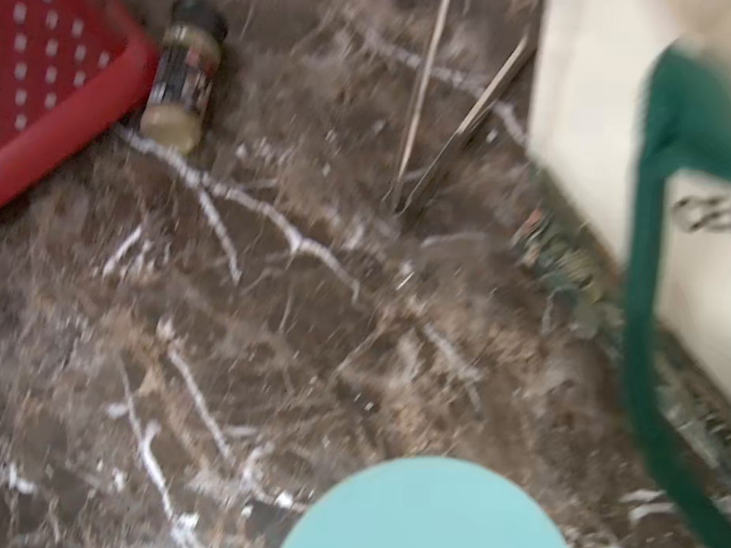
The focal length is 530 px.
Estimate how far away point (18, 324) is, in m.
0.369
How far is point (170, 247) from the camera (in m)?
0.375
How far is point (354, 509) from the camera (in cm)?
7.9
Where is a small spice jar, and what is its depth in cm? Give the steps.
Pixel: (183, 81)
Opposite edges: (164, 146), (206, 1)
Apparent size = √((206 − 164)² + (146 − 1)²) = 151 px
True size ≈ 11.2 cm
Depth = focal length × true size / apparent size = 530 × 11.2 / 151 = 39.3 cm
